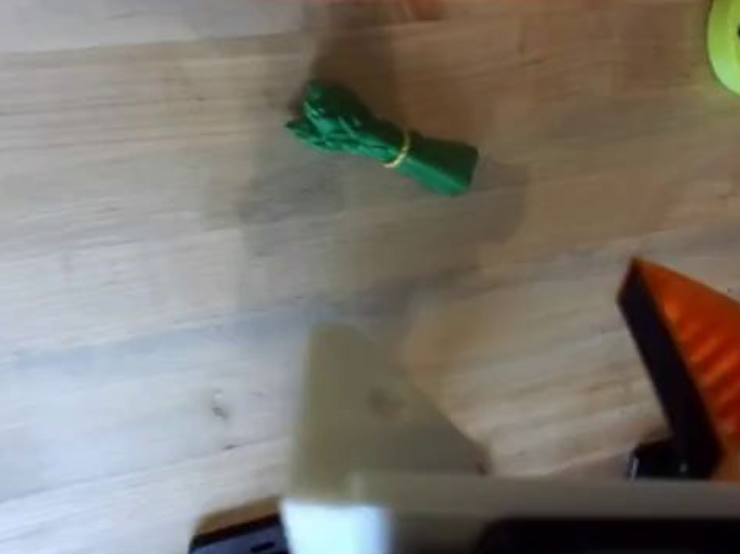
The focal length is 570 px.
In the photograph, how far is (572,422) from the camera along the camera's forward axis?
1.292 ft

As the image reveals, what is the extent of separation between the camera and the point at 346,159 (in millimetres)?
309

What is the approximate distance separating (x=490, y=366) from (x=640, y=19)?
0.225m

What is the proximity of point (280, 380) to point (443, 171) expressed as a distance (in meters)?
0.150

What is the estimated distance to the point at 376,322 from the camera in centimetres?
33.7

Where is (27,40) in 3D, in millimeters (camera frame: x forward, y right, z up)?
(264, -153, 106)

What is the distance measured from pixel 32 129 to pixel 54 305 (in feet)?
0.279

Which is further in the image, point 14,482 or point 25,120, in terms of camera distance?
point 14,482

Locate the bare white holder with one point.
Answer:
[371, 410]

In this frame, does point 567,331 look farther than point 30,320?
Yes

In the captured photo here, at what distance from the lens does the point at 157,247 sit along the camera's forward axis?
298 millimetres

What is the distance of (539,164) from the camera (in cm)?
33.5

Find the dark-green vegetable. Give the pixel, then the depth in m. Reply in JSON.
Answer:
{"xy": [382, 140], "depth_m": 0.284}

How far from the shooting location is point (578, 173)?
0.343 meters

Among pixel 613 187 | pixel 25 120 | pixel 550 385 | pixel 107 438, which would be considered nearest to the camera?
pixel 25 120

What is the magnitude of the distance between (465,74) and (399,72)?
38 millimetres

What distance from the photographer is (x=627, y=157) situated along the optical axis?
0.348 meters

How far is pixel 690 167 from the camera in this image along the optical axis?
36.0 cm

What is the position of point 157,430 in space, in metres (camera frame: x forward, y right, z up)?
(0.324, -0.118, -0.086)
